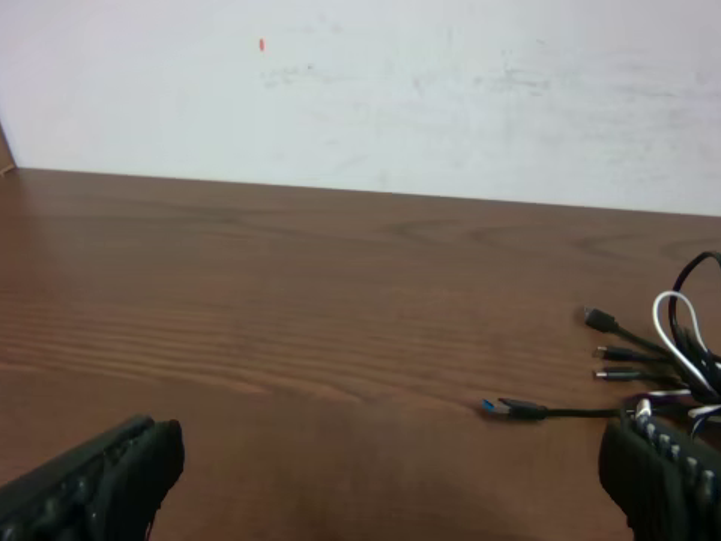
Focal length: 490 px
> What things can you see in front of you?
A wood-grain table, a bundle of cables, a pale wall and dark gripper fingers
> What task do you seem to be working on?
Probably handling or sorting cables
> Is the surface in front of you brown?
Yes, it's brown.
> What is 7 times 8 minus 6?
50
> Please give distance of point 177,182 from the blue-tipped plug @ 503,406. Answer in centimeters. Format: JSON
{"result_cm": 50.5}
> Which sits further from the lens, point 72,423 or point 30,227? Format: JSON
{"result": "point 30,227"}
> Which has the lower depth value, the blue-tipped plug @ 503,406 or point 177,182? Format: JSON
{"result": "blue-tipped plug @ 503,406"}
